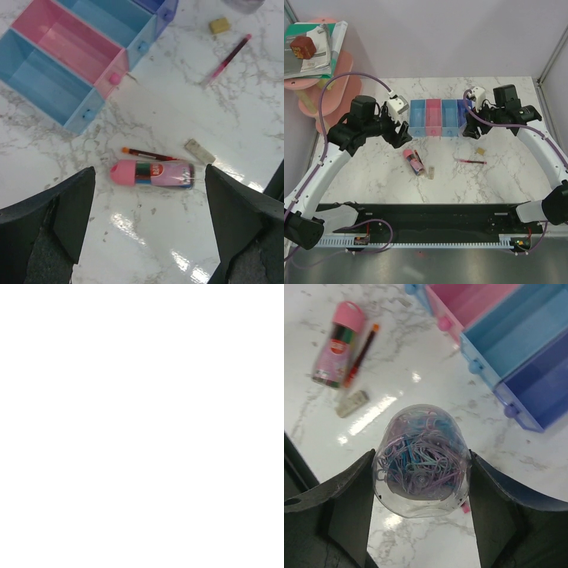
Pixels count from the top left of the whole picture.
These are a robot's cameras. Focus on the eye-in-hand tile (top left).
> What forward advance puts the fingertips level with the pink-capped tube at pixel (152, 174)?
10.9 cm.
